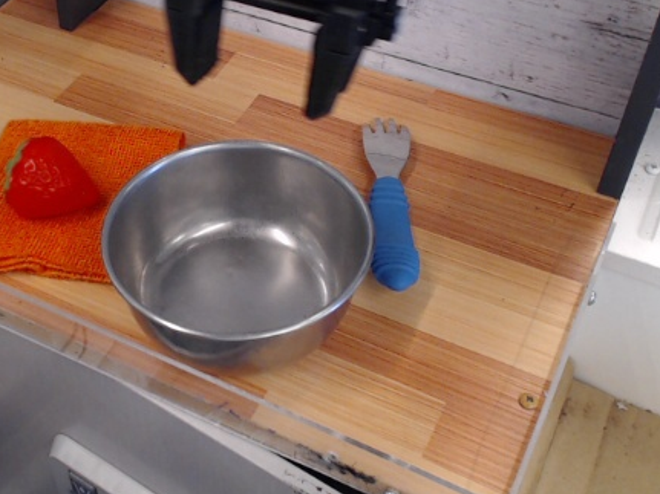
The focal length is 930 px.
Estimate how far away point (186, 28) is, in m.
0.369
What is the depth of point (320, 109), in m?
0.366
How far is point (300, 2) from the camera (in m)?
0.352
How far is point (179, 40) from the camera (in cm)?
37.5
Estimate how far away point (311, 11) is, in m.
0.352
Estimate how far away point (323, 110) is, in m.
0.366
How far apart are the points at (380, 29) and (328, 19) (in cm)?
2.0
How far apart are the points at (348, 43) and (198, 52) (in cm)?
6.7
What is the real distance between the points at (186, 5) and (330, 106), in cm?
6.9
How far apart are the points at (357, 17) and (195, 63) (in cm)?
7.5
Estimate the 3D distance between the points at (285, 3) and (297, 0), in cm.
0.5
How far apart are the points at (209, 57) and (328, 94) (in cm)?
6.0
